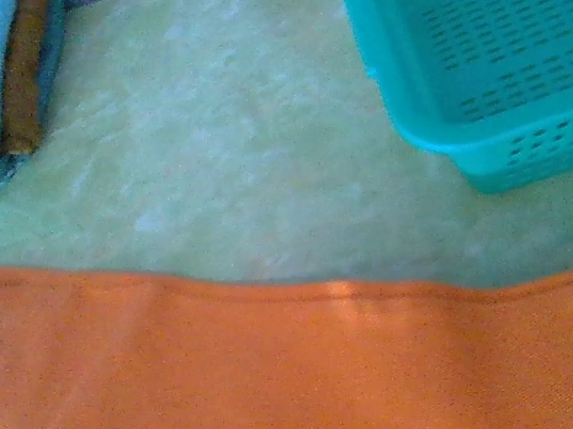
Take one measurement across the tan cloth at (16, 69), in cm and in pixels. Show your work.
True span ≈ 3.0 cm
Edge pixels: (4, 69), (36, 71)
Span in the image = √((36 − 4)² + (71 − 69)²) = 32 px
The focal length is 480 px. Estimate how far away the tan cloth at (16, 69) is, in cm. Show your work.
Distance = focal length × true span ÷ span in the image = 480 × 3.0 ÷ 32 = 45.0 cm
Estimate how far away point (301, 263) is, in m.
0.326
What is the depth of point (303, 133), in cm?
36.9
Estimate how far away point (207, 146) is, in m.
0.396
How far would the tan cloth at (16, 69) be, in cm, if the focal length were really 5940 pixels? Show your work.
Distance = focal length × true span ÷ span in the image = 5940 × 3.0 ÷ 32 = 556.9 cm
